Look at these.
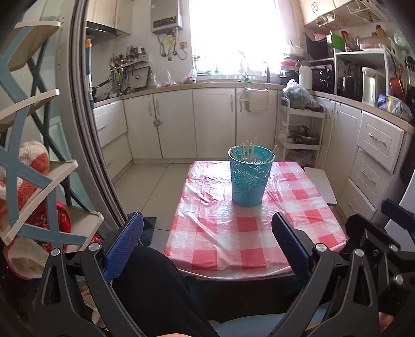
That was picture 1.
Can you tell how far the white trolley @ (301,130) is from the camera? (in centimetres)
120.2
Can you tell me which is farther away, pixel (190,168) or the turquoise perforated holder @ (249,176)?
pixel (190,168)
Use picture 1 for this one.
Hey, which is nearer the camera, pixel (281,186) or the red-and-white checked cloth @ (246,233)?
red-and-white checked cloth @ (246,233)
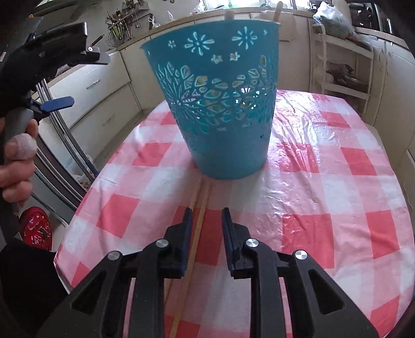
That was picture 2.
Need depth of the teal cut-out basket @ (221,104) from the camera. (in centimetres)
11.0
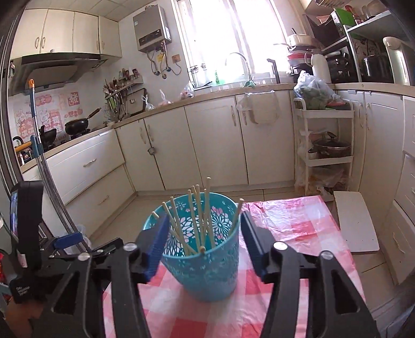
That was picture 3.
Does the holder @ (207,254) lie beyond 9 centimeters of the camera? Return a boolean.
True
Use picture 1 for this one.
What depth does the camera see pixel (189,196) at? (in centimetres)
53.0
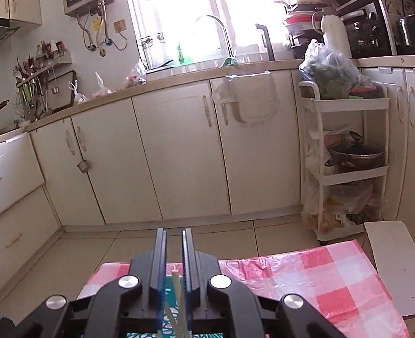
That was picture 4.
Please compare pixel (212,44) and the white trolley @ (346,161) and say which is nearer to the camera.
white trolley @ (346,161)
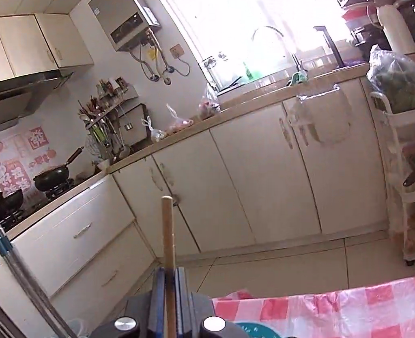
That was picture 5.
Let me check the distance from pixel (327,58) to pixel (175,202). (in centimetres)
130.1
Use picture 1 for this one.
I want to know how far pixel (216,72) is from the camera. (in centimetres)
163.6
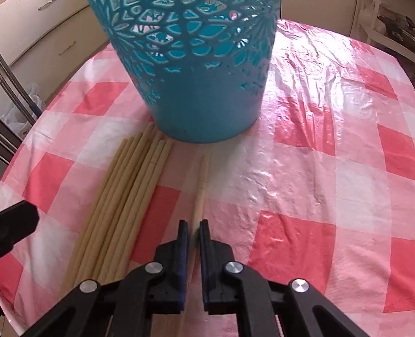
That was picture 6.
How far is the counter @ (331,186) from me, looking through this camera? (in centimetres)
13.3
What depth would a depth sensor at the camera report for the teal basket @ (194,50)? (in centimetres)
9.0
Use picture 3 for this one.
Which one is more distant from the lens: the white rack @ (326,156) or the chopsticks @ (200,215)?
white rack
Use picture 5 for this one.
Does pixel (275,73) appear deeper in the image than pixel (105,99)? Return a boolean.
False
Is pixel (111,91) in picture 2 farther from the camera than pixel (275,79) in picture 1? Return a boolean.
False
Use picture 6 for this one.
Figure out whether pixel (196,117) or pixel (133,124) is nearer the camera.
pixel (196,117)
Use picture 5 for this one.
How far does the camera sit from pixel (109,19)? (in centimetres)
149.6
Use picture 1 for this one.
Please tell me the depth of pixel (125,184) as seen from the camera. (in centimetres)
136.2
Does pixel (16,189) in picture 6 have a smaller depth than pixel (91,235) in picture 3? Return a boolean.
True
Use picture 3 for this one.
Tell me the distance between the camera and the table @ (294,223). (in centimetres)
34.1
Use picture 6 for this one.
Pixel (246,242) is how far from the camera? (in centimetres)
12.2
